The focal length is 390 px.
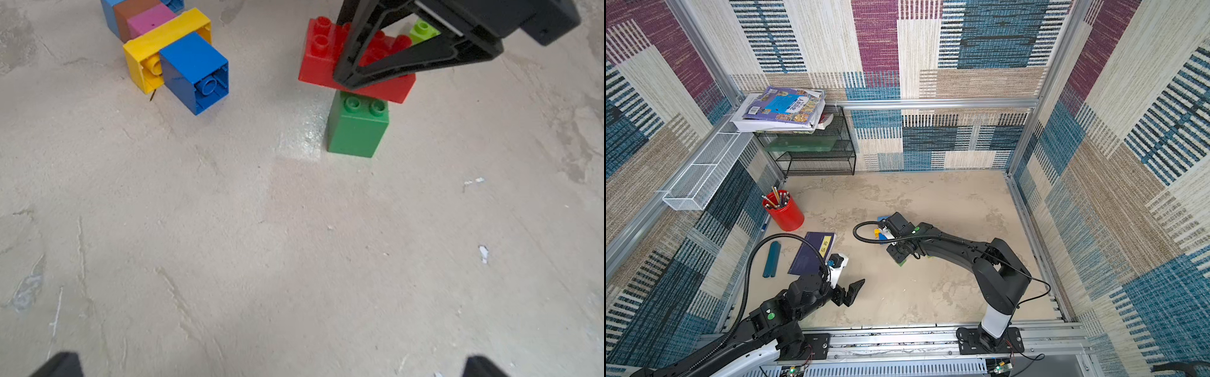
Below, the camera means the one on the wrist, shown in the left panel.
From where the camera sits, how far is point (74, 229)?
220 mm

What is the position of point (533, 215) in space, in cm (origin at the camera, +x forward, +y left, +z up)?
(26.8, -14.9, -1.4)

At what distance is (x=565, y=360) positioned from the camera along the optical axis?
22.7 cm

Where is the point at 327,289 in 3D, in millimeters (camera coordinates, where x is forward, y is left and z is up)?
(225, -12, -51)

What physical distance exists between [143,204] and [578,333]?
0.26m

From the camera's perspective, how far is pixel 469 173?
27.6 centimetres

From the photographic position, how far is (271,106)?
278mm

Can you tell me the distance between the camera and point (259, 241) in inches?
9.14

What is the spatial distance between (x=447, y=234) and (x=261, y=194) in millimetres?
117

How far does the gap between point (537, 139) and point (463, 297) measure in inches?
5.48

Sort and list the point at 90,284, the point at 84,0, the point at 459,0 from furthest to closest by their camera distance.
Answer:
the point at 84,0 → the point at 90,284 → the point at 459,0

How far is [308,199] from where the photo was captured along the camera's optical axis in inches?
9.78

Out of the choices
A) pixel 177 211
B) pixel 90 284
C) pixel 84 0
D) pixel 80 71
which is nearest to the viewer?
pixel 90 284

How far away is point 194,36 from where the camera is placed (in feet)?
0.86

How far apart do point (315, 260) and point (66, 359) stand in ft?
0.50

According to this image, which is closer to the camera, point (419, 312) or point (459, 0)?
point (459, 0)

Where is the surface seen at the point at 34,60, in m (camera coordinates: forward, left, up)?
(0.271, 0.197, 0.088)

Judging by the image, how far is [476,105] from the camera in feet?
1.01

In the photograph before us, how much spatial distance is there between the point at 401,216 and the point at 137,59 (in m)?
0.19

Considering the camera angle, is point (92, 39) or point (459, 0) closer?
point (459, 0)

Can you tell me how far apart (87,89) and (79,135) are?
0.04 meters

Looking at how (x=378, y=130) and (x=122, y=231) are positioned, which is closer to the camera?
(x=122, y=231)

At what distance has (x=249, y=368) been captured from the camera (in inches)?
7.97
